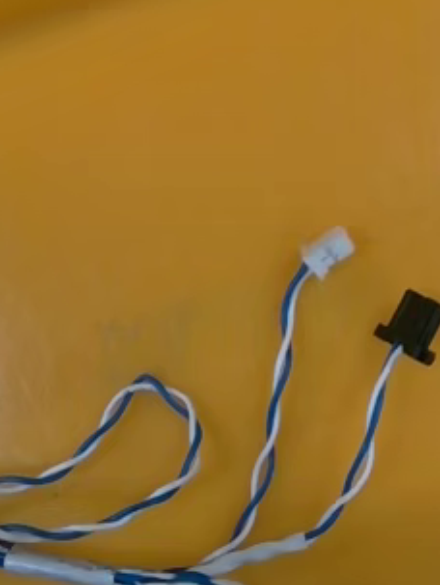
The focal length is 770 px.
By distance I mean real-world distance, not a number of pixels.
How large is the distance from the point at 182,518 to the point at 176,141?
6.8cm

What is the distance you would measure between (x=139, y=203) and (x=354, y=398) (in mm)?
53

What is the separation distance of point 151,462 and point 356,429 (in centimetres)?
3.7

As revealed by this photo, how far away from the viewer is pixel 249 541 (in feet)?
0.45

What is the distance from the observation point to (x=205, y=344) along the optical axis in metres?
0.14

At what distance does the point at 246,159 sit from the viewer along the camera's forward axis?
0.14 metres

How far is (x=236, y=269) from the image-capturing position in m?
0.14

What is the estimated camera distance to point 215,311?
5.52 inches

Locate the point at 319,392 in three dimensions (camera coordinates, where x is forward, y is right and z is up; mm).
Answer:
(138, 18, -18)

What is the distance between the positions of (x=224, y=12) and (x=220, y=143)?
25 millimetres

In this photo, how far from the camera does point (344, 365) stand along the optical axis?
0.451ft

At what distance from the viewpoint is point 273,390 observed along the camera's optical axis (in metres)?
0.14

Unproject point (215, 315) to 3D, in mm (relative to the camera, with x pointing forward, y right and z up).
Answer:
(140, -1, -4)

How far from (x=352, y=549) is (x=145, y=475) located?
1.54 inches

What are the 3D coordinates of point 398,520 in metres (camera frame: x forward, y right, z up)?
(0.136, 0.032, -0.041)

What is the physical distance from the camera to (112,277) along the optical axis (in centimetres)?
14.3

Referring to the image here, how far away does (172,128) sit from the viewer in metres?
0.14

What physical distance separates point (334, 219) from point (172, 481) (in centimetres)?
5.5
